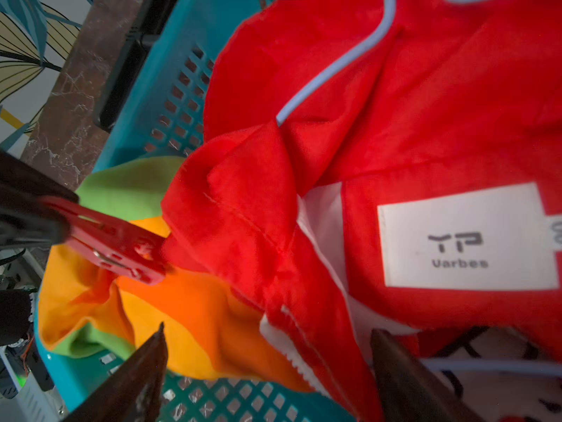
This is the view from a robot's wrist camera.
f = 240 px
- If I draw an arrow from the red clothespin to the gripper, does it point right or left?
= right
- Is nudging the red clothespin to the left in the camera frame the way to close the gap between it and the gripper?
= no
